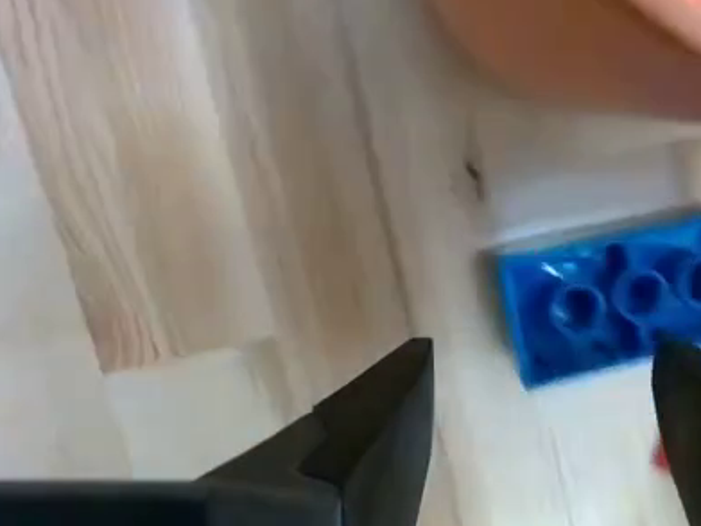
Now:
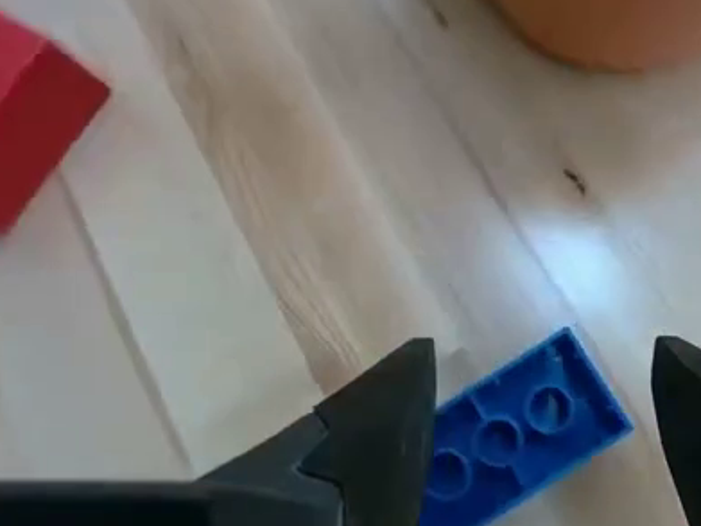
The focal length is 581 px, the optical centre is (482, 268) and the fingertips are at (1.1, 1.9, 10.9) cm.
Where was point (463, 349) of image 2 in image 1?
[274, 338]
